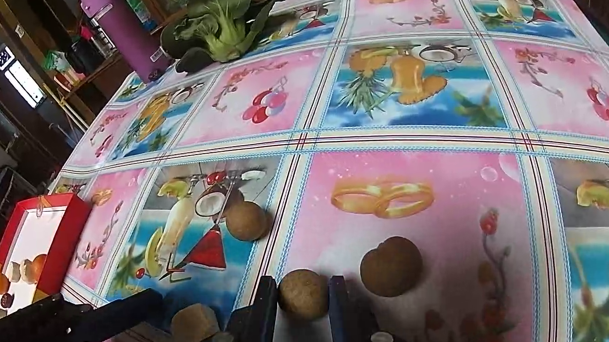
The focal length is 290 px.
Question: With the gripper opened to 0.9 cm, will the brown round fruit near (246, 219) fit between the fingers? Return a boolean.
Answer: false

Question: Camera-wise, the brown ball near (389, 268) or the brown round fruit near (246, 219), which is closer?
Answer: the brown ball

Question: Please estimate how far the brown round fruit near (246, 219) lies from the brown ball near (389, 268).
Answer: about 2.9 in

